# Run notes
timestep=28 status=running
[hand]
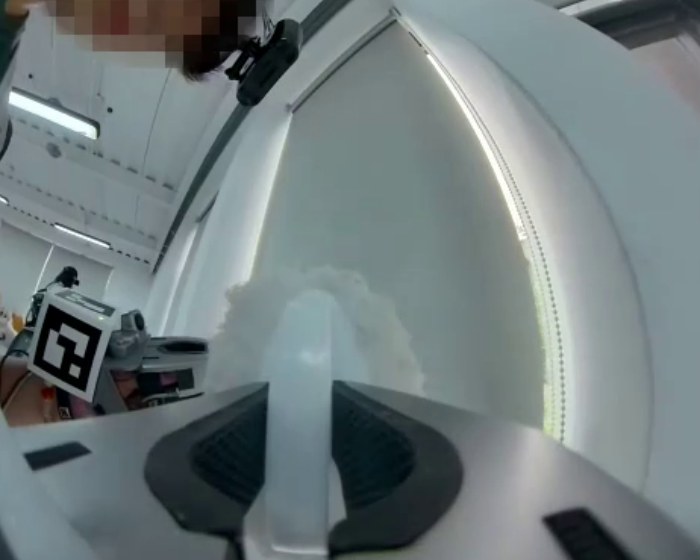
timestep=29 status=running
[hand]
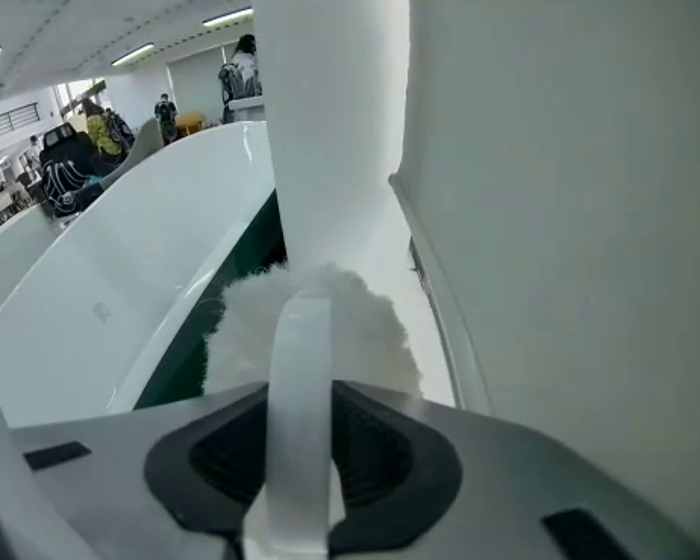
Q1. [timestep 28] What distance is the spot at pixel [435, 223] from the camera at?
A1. 338 mm

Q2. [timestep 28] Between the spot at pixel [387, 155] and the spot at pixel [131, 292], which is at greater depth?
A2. the spot at pixel [131, 292]

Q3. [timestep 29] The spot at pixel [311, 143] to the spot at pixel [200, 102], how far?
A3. 6916 mm

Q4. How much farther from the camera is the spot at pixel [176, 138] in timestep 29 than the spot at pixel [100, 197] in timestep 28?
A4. 1946 mm

